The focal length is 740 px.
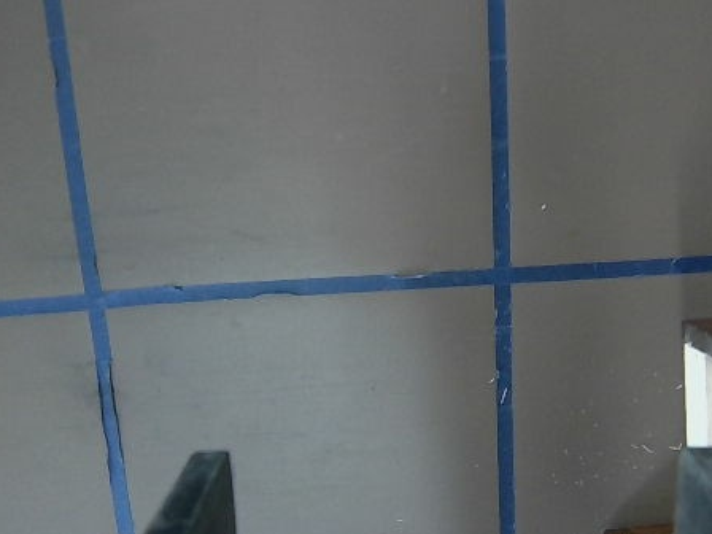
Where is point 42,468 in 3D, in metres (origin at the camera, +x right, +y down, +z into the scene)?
(-0.192, 0.124, 0.467)

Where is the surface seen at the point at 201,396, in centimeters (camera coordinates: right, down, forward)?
(-9.2, 7.8, 45.1)

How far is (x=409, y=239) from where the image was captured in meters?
0.424

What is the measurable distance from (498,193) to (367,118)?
8.4 cm

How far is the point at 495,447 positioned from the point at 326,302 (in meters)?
0.135

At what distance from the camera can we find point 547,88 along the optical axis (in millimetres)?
403

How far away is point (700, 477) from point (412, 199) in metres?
0.302

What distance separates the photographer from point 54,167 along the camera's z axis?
1.408 feet

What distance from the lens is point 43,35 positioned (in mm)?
415

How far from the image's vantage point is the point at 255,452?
17.96 inches

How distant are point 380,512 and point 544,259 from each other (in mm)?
186

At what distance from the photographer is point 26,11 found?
41.3cm

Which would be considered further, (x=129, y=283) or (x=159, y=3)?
(x=129, y=283)

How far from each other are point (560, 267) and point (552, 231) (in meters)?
0.022

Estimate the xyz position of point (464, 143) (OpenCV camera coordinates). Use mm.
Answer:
(61, -69, 412)

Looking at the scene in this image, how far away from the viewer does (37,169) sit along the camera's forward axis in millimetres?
430

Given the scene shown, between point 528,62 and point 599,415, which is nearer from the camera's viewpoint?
point 528,62

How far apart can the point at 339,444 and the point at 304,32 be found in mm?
239

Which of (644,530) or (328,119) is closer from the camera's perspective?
(328,119)

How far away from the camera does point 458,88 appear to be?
406 mm

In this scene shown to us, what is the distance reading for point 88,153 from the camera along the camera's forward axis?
426 mm
